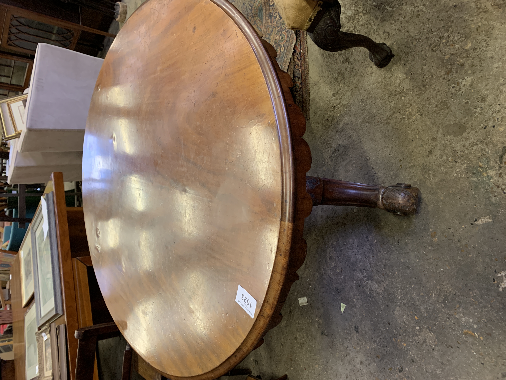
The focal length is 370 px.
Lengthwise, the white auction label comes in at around 8.5 centimetres.
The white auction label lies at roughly 97.6 centimetres from the camera.
